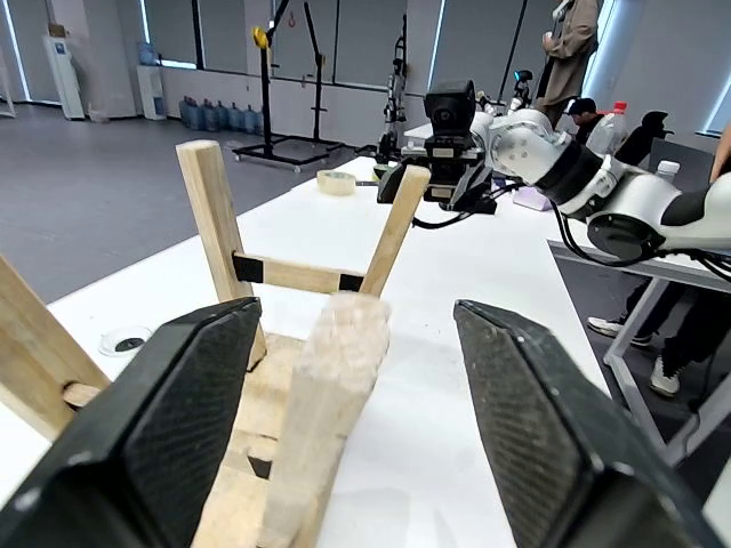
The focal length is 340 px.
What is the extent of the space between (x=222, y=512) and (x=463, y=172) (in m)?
0.35

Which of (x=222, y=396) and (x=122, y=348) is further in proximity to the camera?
(x=122, y=348)

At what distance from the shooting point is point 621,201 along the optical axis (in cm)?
36.9

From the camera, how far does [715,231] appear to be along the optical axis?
12.23 inches

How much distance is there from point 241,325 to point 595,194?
1.380ft

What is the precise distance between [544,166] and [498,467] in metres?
0.40

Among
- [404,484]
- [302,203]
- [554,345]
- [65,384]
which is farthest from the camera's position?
[302,203]

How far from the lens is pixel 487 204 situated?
0.37 meters

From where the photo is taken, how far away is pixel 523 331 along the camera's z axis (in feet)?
0.23

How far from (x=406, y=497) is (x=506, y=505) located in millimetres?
251

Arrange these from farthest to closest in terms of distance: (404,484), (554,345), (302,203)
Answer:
(302,203) > (404,484) > (554,345)

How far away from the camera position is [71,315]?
426 mm

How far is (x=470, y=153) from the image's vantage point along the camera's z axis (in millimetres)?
344

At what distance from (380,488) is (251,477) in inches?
4.13

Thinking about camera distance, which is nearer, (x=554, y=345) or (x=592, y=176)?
(x=554, y=345)

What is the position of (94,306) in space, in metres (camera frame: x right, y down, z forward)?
(-0.346, 0.019, 0.445)

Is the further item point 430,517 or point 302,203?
point 302,203

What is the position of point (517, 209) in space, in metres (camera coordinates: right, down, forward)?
(0.454, -0.244, 1.027)

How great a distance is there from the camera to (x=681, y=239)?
1.117ft

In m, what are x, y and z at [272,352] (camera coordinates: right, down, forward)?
(-0.107, 0.070, 0.399)

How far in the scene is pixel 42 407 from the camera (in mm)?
195

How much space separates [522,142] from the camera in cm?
37.8

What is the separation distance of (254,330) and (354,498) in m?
0.23
